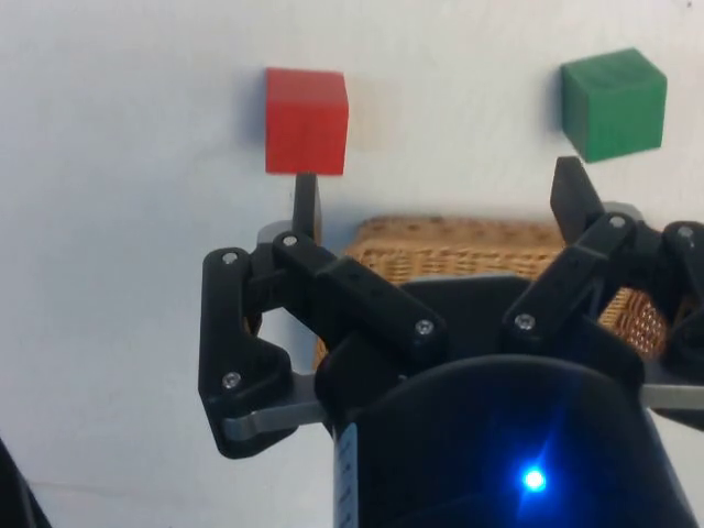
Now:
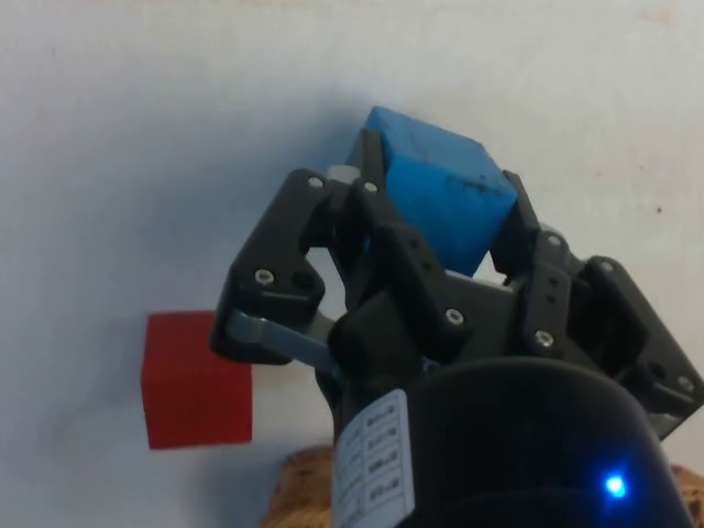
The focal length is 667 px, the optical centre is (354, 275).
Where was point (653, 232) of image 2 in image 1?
[687, 29]
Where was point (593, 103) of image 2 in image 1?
out of view
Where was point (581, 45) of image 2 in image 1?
out of view
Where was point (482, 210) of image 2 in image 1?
out of view
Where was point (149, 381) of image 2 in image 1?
[272, 103]
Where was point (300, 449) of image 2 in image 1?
[374, 215]
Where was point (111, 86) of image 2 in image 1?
out of view
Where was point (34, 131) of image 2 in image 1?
out of view
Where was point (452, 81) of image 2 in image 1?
out of view
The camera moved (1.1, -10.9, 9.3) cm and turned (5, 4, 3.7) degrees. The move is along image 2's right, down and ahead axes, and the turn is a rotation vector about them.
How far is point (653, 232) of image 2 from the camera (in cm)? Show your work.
Same point in image 1: (687, 29)
Lens distortion: small
Corrected for the turn = (687, 29) rotated by (-5, -4, -3.7) degrees = (609, 81)
Shift in y = 81 − 232 = -151 px
Pixels from centre = 81 − 275 = -194 px
Depth = (focal length × move down − pixels from centre × move ahead) ÷ shift = (667 × (-10.9) − (-194) × 9.3) ÷ (-151) = (-7270.3 − (-1804.2)) ÷ (-151) = -5466.1 ÷ (-151) = 36.2 cm
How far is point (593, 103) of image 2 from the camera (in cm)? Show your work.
Same point in image 1: out of view, so can't triangulate
Estimated depth ≈ 31.6 cm
